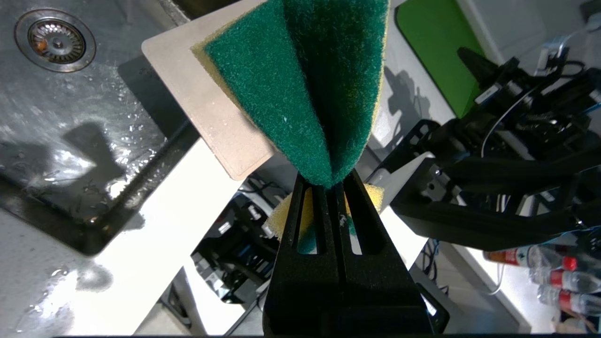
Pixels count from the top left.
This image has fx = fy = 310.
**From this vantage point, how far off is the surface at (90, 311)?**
~381 mm

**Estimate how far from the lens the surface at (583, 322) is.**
~1096 mm

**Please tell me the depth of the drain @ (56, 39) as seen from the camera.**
~564 mm

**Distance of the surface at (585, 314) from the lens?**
~983 mm

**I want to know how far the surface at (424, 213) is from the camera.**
~302 mm

